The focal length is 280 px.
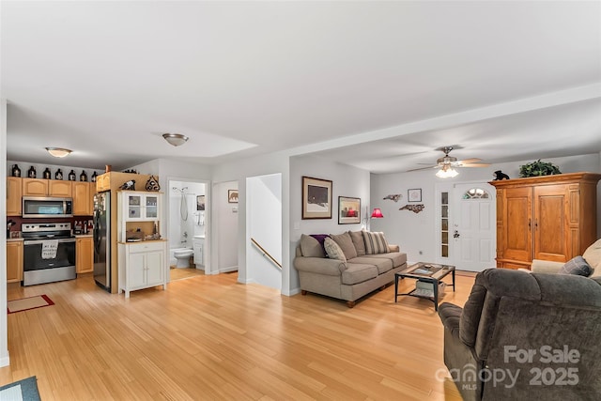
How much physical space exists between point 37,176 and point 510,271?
26.3ft

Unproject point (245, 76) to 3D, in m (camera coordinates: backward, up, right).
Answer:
(-2.14, 0.93, -0.41)

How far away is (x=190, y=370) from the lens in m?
2.45

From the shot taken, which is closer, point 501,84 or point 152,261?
point 501,84

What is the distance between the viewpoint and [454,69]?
2057 millimetres

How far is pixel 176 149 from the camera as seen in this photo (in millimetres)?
4660

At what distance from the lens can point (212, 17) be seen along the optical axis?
1494 mm

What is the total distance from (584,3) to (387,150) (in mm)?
3279

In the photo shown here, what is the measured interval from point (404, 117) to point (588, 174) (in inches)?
136

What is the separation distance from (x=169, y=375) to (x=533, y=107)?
155 inches

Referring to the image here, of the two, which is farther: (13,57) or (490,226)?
(490,226)

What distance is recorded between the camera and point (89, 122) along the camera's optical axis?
3.25 m

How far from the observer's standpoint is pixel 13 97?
2.50 meters

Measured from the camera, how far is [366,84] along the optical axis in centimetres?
230

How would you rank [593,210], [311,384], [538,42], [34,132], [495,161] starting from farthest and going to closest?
[495,161] > [593,210] > [34,132] > [311,384] > [538,42]

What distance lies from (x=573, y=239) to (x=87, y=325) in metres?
6.79

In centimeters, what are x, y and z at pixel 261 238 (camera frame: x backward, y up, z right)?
(-552, -73, -76)

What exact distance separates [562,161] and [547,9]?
5186 mm

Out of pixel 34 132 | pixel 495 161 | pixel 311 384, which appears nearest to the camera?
pixel 311 384

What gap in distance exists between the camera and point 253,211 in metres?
5.48

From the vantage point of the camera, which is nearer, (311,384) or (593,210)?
(311,384)

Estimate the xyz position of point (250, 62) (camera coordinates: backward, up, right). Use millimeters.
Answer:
(-1936, 938, -341)

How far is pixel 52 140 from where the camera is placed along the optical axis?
398 centimetres
